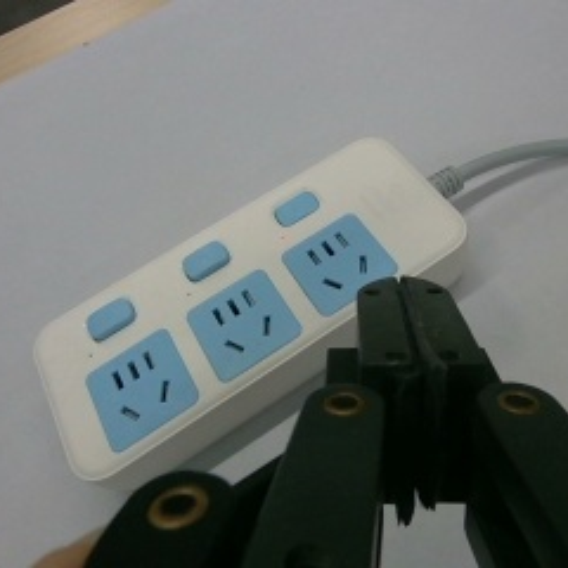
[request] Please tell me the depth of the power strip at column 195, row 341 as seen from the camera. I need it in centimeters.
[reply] about 18.8 centimeters
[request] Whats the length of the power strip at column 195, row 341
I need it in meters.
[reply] about 0.165 meters
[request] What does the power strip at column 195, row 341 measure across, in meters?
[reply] about 0.074 meters
